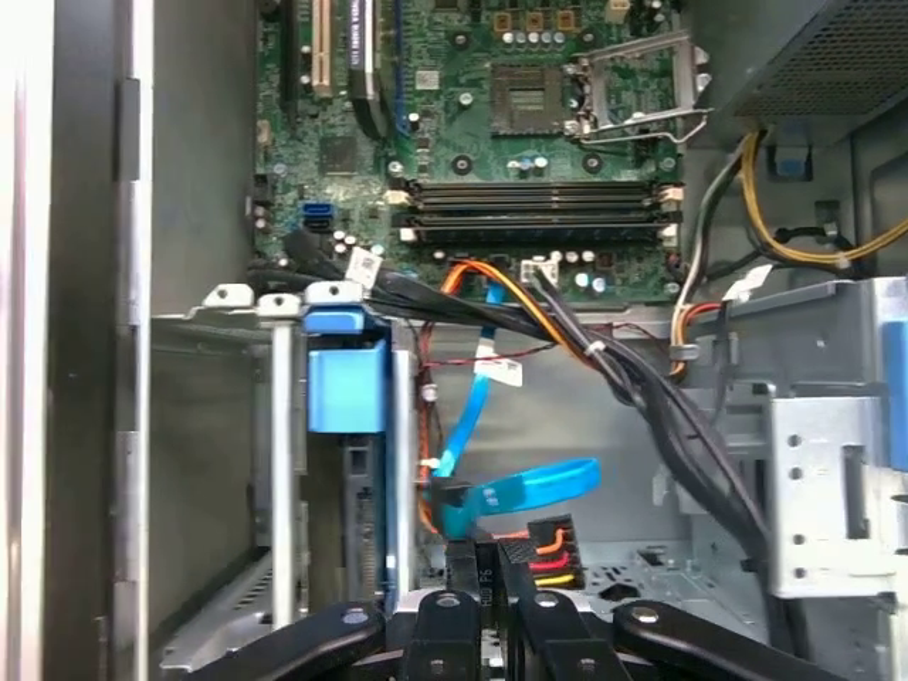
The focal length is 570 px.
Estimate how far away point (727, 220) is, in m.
0.328
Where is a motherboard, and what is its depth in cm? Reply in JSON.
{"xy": [420, 141], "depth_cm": 32.2}
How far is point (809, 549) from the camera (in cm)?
16.9
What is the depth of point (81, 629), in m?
0.158
